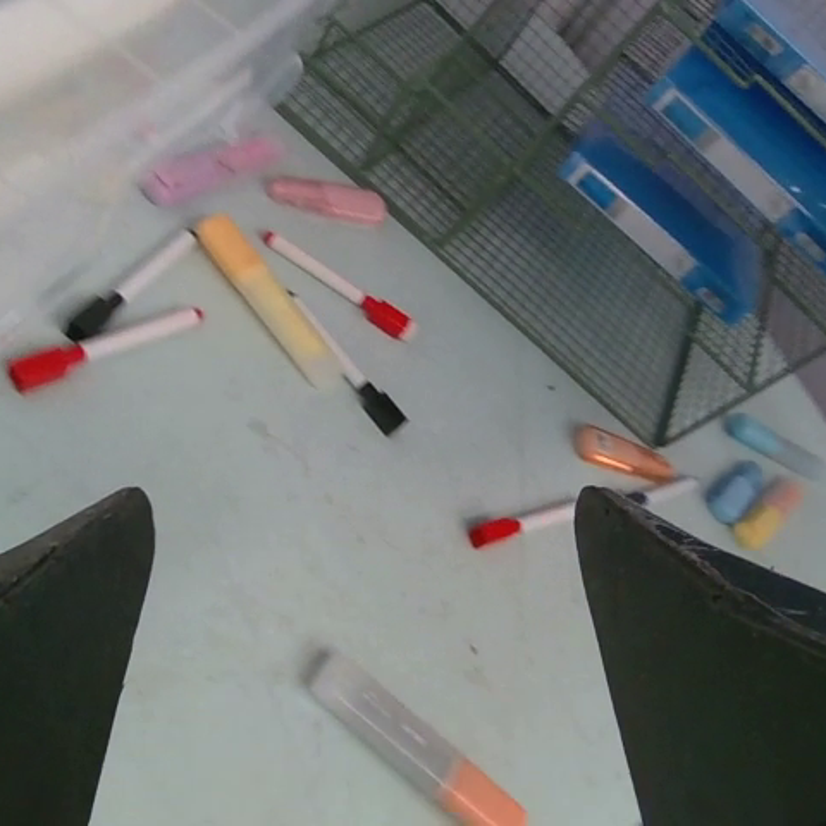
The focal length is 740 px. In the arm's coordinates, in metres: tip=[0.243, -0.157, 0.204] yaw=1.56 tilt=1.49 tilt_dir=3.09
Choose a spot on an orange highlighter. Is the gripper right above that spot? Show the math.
Orange highlighter: pixel (410, 747)
Spot straight below the gripper: (121, 709)
Gap right in the image ≈ 0.126 m
Gap up in the image ≈ -0.005 m
Image right, in the arm's axes = (cos(yaw), sin(yaw)) = (cos(1.56), sin(1.56)) = (0.011, 1.000)
Image up, in the arm's axes = (-sin(yaw), cos(yaw)) = (-1.000, 0.011)
Move = gap right × image right + gap up × image up = 0.126 × (0.011, 1.000) + (-0.005) × (-1.000, 0.011) = (0.006, 0.126) m
Goal = tip + move = (0.243, -0.157) + (0.006, 0.126) = (0.249, -0.031) m
Length of the move = √(0.006² + 0.126²) = 0.126 m
Lined up (within 0.02 m)? 0.126 ≥ 0.02, so no
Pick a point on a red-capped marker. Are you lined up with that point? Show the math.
Red-capped marker: pixel (45, 365)
Spot straight below the gripper: (121, 709)
Gap right in the image ≈ -0.065 m
Gap up in the image ≈ 0.140 m
Image right, in the arm's axes = (cos(yaw), sin(yaw)) = (cos(1.56), sin(1.56)) = (0.011, 1.000)
Image up, in the arm's axes = (-sin(yaw), cos(yaw)) = (-1.000, 0.011)
Move = gap right × image right + gap up × image up = -0.065 × (0.011, 1.000) + 0.140 × (-1.000, 0.011) = (-0.141, -0.063) m
Goal = tip + move = (0.243, -0.157) + (-0.141, -0.063) = (0.102, -0.220) m
Length of the move = √((-0.141)² + (-0.063)²) = 0.154 m
Lined up (within 0.02 m)? 0.154 ≥ 0.02, so no
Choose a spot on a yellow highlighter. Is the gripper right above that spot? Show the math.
Yellow highlighter: pixel (228, 248)
Spot straight below the gripper: (121, 709)
Gap right in the image ≈ 0.008 m
Gap up in the image ≈ 0.247 m
Image right, in the arm's axes = (cos(yaw), sin(yaw)) = (cos(1.56), sin(1.56)) = (0.011, 1.000)
Image up, in the arm's axes = (-sin(yaw), cos(yaw)) = (-1.000, 0.011)
Move = gap right × image right + gap up × image up = 0.008 × (0.011, 1.000) + 0.247 × (-1.000, 0.011) = (-0.247, 0.011) m
Goal = tip + move = (0.243, -0.157) + (-0.247, 0.011) = (-0.004, -0.146) m
Length of the move = √((-0.247)² + 0.011²) = 0.247 m
Lined up (within 0.02 m)? 0.247 ≥ 0.02, so no
